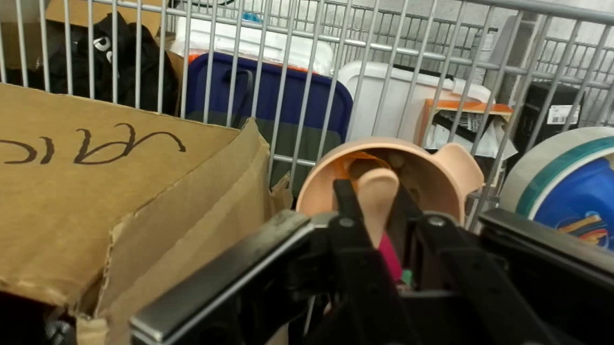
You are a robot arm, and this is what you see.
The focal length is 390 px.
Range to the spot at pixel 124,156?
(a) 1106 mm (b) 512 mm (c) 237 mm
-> c
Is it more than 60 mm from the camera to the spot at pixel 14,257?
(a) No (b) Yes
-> b
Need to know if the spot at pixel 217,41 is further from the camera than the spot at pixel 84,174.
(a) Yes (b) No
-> a
